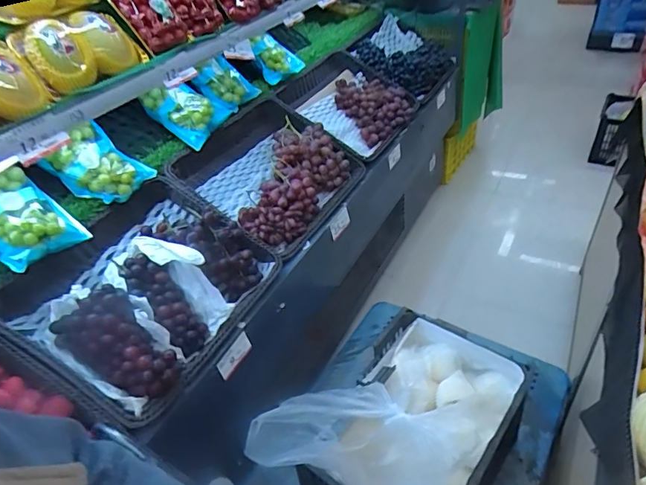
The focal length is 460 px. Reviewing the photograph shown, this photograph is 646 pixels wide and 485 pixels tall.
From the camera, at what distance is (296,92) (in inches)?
68.00

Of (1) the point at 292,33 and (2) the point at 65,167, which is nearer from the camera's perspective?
(2) the point at 65,167

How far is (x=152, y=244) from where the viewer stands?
1.012 meters

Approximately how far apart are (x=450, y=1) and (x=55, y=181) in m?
2.254

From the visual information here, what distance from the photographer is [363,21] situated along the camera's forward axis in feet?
7.617

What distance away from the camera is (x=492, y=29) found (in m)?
2.470

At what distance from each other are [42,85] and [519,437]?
1.357 meters

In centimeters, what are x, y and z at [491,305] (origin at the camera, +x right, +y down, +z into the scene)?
(67.6, 25.2, 183.9)

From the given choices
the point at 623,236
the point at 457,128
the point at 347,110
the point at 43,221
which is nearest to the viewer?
the point at 43,221

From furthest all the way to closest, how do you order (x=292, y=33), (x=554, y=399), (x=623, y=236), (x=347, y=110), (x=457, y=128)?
(x=457, y=128), (x=292, y=33), (x=347, y=110), (x=554, y=399), (x=623, y=236)

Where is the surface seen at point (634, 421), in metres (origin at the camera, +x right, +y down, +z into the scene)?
(0.395, 0.226, 0.574)

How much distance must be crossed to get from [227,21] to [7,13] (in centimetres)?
49.0

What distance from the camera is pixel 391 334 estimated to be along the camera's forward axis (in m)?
1.195

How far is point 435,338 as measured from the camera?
1189mm

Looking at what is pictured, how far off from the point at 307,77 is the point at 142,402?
1346 millimetres

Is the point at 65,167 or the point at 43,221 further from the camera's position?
the point at 65,167

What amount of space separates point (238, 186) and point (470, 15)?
153.2 cm

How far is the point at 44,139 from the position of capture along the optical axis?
2.673 feet

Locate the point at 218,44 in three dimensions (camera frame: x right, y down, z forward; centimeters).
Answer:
(-27.2, -51.9, 122.1)

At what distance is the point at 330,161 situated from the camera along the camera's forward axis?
1420 millimetres

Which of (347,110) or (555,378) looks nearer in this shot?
(555,378)

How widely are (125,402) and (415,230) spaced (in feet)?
5.794

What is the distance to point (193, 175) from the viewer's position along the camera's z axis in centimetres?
130.6
